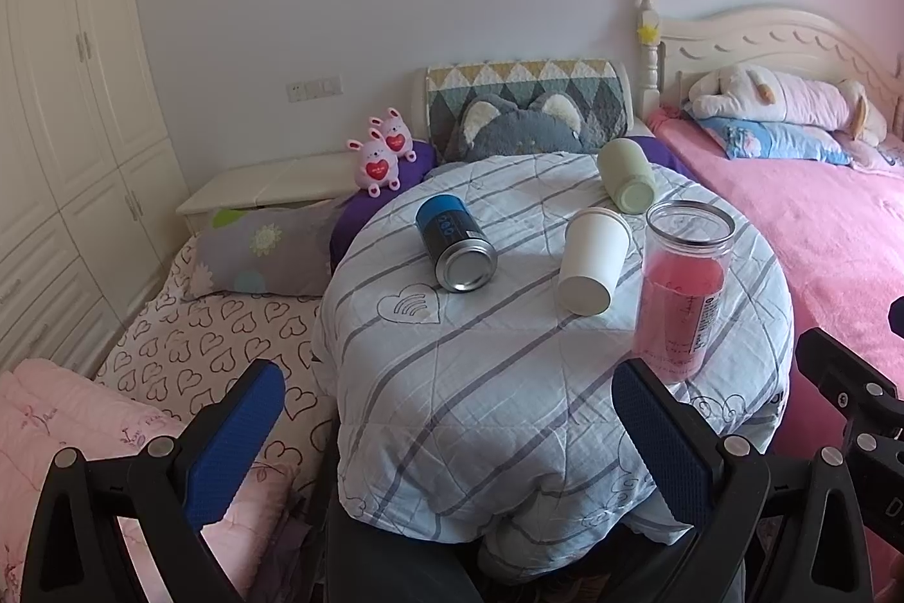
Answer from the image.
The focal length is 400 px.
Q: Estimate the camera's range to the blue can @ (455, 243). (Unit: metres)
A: Around 0.378 m.
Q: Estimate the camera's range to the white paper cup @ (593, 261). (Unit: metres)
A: Around 0.337 m.
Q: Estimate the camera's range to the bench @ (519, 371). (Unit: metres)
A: Around 0.309 m.
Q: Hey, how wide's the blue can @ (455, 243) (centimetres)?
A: That'd be about 5.8 cm.
